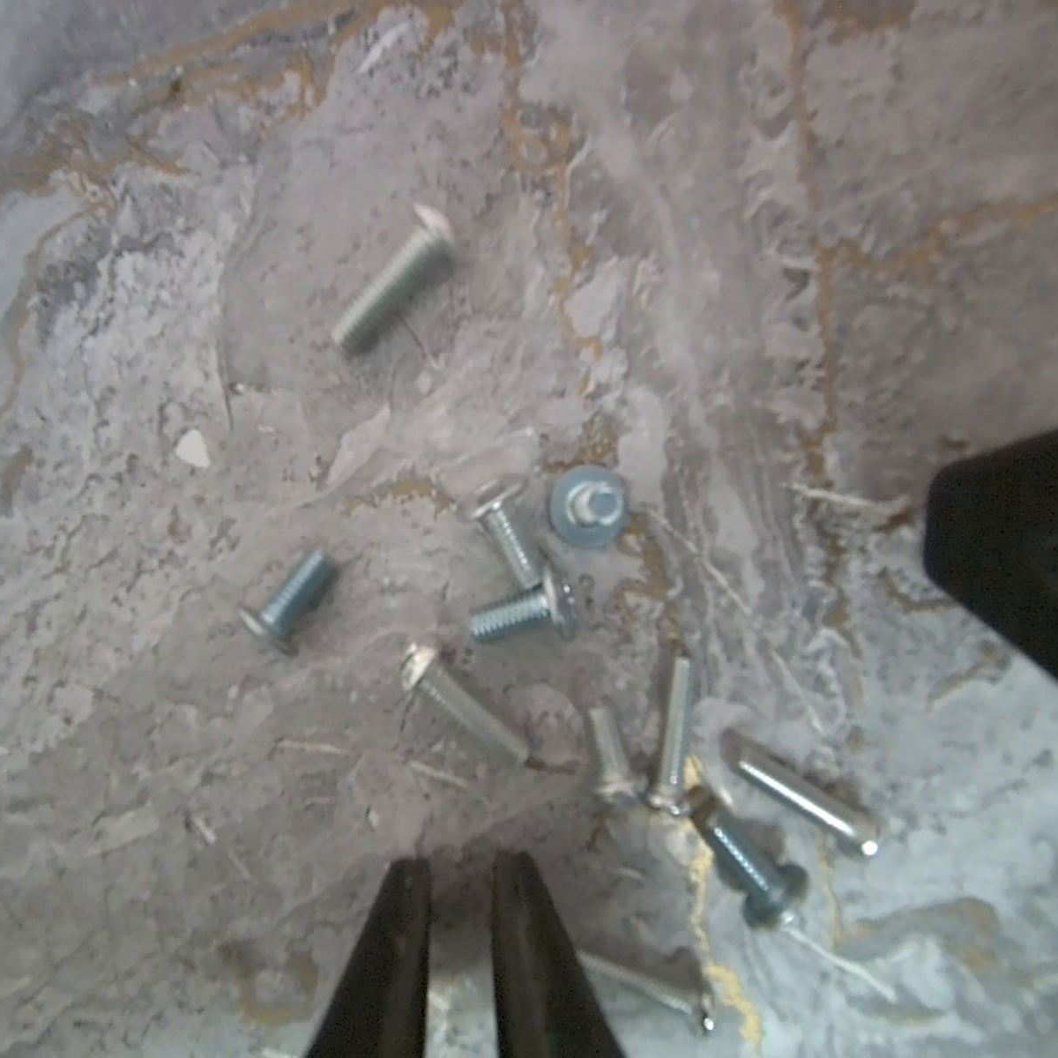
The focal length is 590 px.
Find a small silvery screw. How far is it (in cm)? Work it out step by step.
Pixel: (273, 622)
Opposite edges: (258, 636), (334, 577)
Apparent size = sqrt((334 - 258)^2 + (636 - 577)^2) = 96 px
True size: about 1.4 cm
Distance from the camera = focal length * true size / apparent size = 590 * 1.4 / 96 = 8.6 cm
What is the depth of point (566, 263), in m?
0.09
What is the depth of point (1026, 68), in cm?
8.2
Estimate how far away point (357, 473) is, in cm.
9.1
